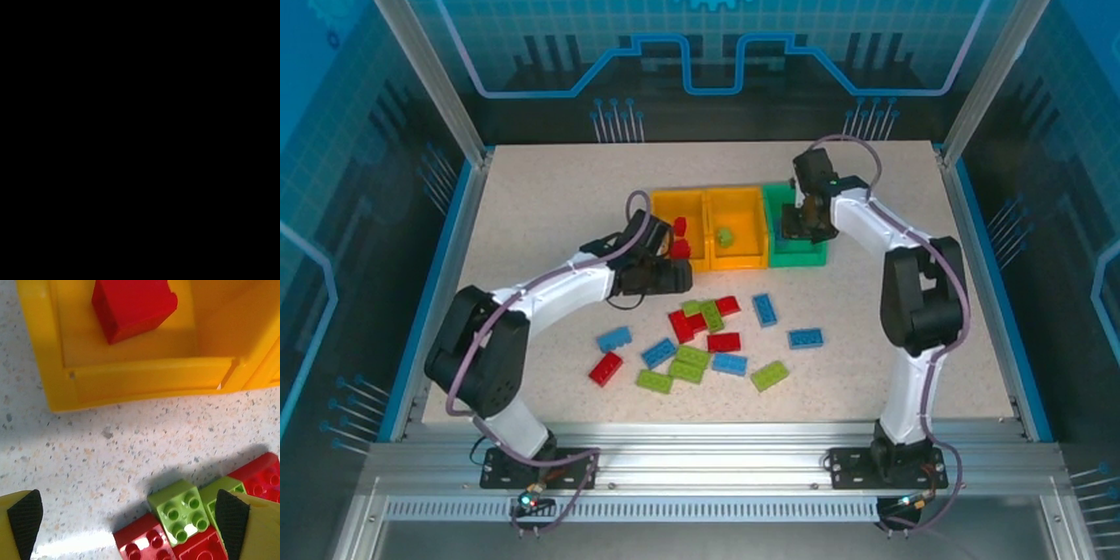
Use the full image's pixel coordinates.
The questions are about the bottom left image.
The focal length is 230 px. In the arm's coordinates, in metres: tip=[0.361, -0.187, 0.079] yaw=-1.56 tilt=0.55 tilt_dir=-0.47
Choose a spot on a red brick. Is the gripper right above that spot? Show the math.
Red brick: pixel (260, 478)
Going straight down, the gripper lands at: (103, 469)
Gap right in the image: about 0.114 m
Gap up in the image: about -0.008 m
Image right, in the arm's axes = (cos(yaw), sin(yaw)) = (cos(-1.56), sin(-1.56)) = (0.011, -1.000)
Image up, in the arm's axes = (-sin(yaw), cos(yaw)) = (1.000, 0.011)
Move = gap right * image right + gap up * image up = 0.114 * (0.011, -1.000) + (-0.008) * (1.000, 0.011) = (-0.007, -0.114) m
New position = tip + move = (0.361, -0.187) + (-0.007, -0.114) = (0.354, -0.301) m
Distance to move = sqrt((-0.007)^2 + (-0.114)^2) = 0.114 m
Lined up (within 0.02 m)? 0.114 >= 0.02, so no
